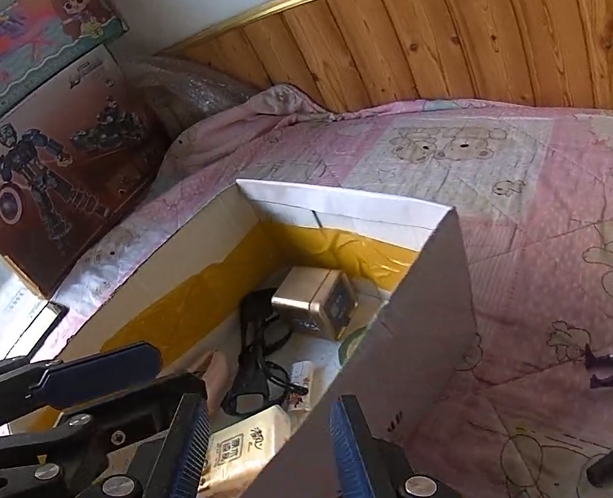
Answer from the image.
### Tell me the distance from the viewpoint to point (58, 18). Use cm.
68.2 cm

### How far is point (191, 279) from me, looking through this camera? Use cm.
37.5 cm

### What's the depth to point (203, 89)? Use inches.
30.4 in

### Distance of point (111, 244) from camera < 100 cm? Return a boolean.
true

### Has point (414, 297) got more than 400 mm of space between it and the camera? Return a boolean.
false

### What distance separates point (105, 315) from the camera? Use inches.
12.6 in

